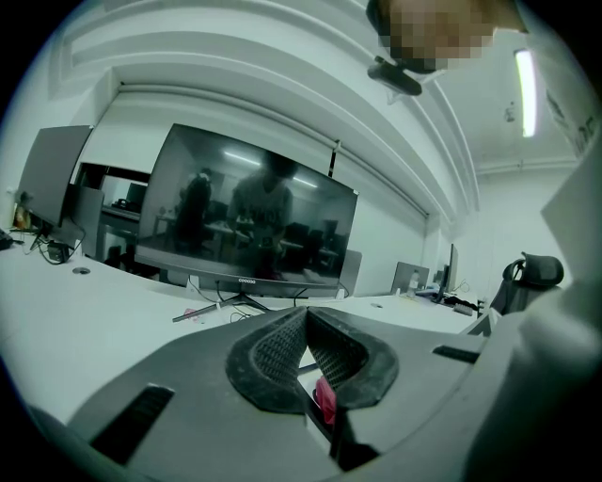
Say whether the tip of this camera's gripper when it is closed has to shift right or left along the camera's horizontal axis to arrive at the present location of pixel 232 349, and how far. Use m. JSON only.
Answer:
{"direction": "left", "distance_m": 0.037}

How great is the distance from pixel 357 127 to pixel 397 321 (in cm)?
111.7

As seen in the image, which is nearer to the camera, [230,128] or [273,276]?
[273,276]

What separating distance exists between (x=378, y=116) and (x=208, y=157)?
112.0 centimetres

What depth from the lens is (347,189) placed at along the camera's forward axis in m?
0.46

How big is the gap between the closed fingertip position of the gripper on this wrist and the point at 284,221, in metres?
0.29

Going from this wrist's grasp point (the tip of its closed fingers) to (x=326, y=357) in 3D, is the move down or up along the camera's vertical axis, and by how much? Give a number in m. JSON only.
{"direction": "down", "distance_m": 0.022}

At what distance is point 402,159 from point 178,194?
152.8cm

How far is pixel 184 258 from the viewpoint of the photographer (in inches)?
10.95

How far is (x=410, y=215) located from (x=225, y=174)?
1.82m

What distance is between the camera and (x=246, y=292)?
458 millimetres

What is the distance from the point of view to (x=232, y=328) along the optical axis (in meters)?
0.06

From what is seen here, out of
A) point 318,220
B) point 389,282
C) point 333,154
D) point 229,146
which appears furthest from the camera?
point 389,282

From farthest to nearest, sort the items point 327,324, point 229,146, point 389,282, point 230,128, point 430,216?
point 430,216
point 389,282
point 230,128
point 229,146
point 327,324

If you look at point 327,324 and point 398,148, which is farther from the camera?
point 398,148

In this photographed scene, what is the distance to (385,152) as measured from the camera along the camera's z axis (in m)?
0.88

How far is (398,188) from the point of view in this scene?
123.7 cm

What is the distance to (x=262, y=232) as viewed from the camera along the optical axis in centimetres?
35.5

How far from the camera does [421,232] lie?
5.209ft

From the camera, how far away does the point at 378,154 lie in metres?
0.92

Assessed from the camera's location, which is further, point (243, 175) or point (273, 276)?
point (273, 276)

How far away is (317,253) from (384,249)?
1051 millimetres

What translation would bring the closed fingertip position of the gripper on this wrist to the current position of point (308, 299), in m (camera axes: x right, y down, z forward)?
(0.015, 0.203, 0.469)

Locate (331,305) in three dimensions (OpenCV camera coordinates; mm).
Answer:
(118, 277, 562)

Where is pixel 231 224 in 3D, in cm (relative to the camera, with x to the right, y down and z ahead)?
(-17.3, -3.7, 32.1)

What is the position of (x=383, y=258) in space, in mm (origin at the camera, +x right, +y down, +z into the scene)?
(741, 172, 1213)

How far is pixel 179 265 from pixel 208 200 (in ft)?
0.56
